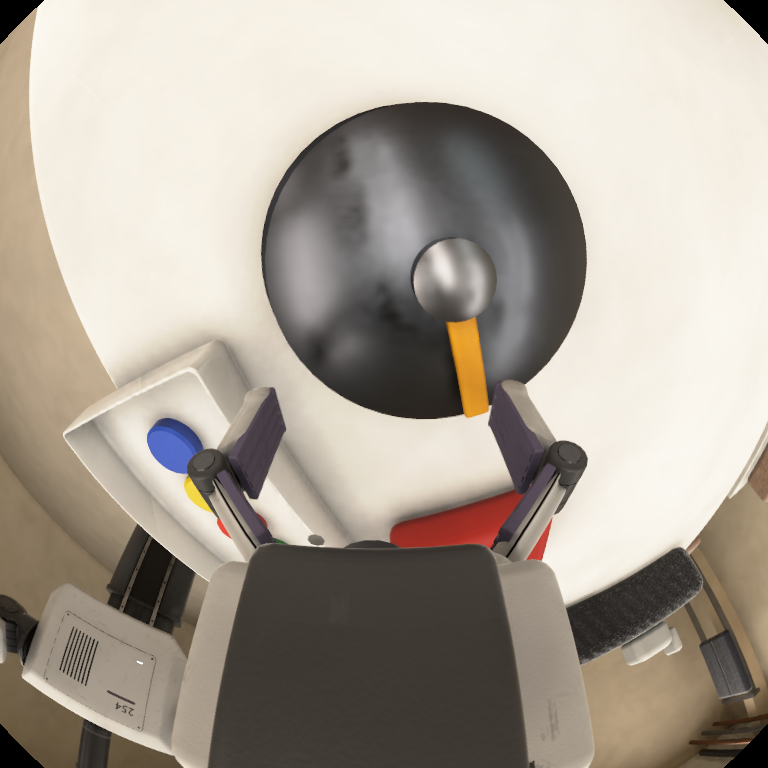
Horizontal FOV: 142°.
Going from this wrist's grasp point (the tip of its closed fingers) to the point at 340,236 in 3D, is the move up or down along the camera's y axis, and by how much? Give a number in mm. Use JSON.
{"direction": "up", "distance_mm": 72}

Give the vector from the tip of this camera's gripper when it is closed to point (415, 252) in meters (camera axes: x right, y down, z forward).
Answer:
(0.013, -0.065, -0.014)

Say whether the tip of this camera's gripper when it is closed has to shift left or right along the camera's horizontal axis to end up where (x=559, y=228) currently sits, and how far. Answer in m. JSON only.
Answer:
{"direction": "right", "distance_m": 0.085}

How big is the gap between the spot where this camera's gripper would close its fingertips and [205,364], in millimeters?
126

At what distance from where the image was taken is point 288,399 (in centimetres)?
23.9

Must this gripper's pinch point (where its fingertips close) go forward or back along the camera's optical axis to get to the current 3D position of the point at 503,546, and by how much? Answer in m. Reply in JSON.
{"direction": "back", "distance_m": 0.065}

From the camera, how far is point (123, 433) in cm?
24.5

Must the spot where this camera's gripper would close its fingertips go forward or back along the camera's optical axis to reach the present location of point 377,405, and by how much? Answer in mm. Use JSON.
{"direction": "forward", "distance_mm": 35}

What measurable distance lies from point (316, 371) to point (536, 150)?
0.161 meters

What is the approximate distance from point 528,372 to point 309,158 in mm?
159

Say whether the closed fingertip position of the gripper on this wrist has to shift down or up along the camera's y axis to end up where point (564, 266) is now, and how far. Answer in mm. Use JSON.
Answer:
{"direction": "up", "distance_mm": 69}

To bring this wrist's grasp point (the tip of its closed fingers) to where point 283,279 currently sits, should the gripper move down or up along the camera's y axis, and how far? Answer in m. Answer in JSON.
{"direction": "up", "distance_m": 0.058}

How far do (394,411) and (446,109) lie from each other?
159mm

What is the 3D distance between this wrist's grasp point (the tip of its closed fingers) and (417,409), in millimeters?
41

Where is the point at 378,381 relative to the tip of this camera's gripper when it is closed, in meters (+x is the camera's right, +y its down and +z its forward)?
(-0.004, -0.011, 0.021)

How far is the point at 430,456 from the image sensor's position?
0.914 ft

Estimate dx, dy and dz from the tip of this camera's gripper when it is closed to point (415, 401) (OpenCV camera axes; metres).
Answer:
(0.016, 0.000, 0.030)

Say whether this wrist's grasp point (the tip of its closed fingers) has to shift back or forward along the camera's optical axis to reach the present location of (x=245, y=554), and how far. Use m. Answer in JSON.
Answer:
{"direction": "back", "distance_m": 0.065}

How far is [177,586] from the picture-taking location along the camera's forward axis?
0.559 metres

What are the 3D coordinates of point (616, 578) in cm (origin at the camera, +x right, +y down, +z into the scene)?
(73.0, 61.1, 63.7)
